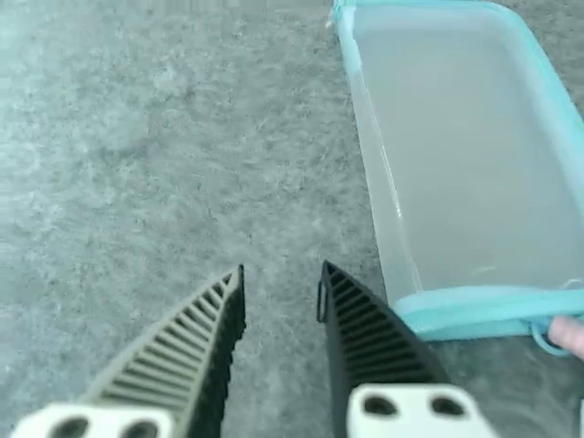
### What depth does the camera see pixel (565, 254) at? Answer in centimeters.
Somewhere near 19.6 centimeters.

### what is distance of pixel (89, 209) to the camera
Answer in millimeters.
Pixel (89, 209) sits about 209 millimeters away.

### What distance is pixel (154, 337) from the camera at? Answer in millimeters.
The camera is 97 millimeters from pixel (154, 337).

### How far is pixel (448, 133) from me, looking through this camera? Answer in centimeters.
Approximately 22.4 centimeters.

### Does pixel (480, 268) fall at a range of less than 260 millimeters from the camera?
Yes

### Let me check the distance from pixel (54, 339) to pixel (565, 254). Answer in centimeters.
Best guess: 23.9 centimeters.

